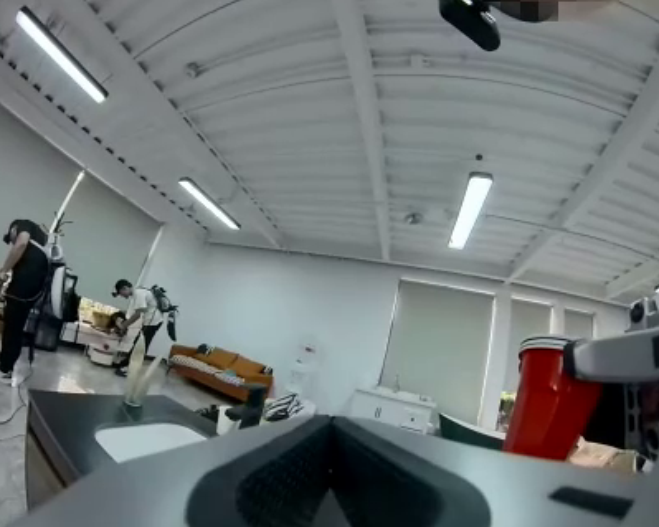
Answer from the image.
[request] Estimate the distance between the camera and the spot at pixel (448, 352). Answer in a sentence.
[reply] The spot at pixel (448, 352) appears at a camera distance of 11.1ft.
[request] Where in the image do you see any cup, and how far from the camera (in feet)?
[reply] (552, 397), 0.4ft
